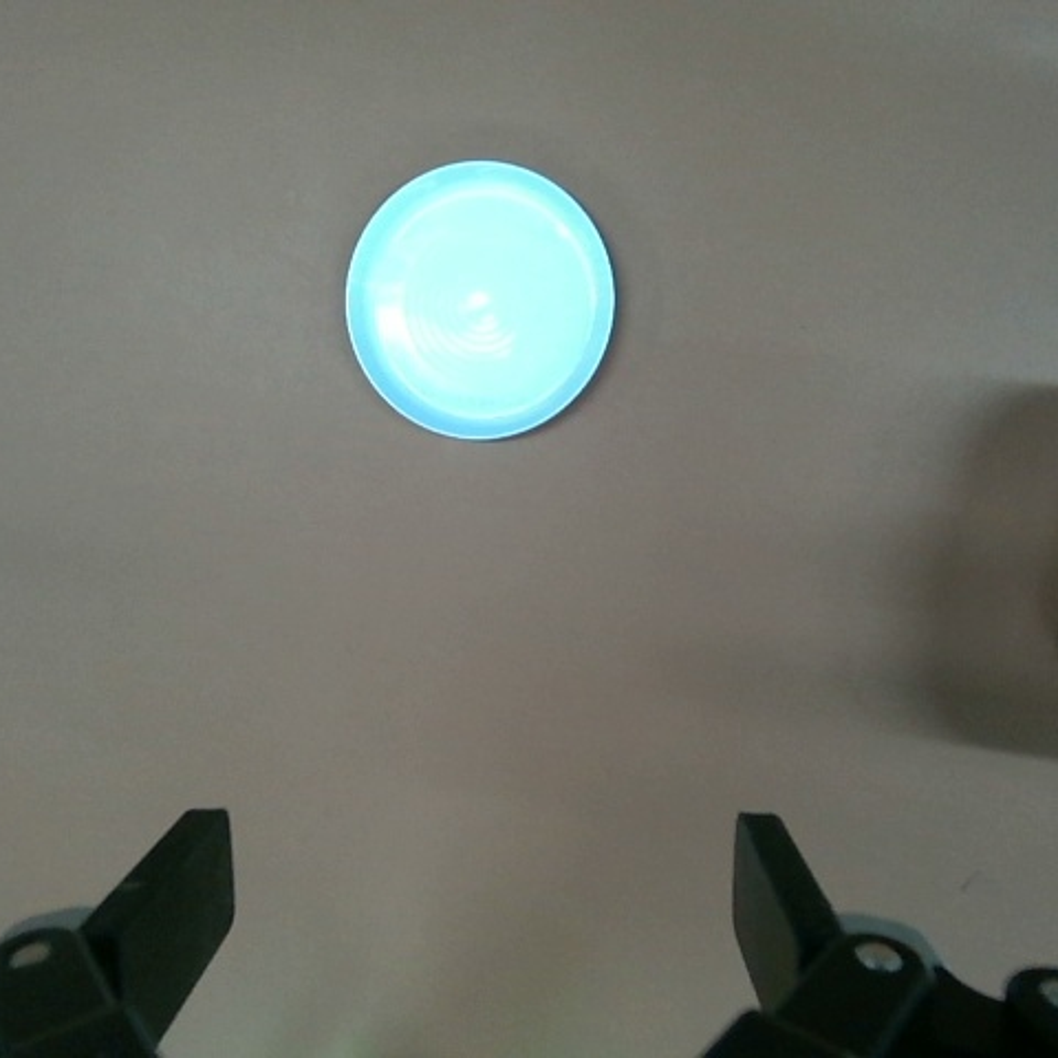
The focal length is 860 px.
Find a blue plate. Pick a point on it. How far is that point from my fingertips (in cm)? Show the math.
Where the fingertips would meet: at (482, 861), depth ≈ 16.4 cm
Blue plate: at (481, 296), depth ≈ 59.3 cm
Ahead = object depth - fingertip depth = 59.3 - 16.4 = 42.9 cm
Right of the fingertips ≈ -2.8 cm
Down from the fingertips ≈ -23.0 cm
Straight-line distance = √(ahead² + right² + down²) = √(42.9² + (-2.8)² + (-23.0)²) = 48.8 cm
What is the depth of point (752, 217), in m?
0.575
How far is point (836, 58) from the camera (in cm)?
55.6
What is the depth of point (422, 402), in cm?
60.4
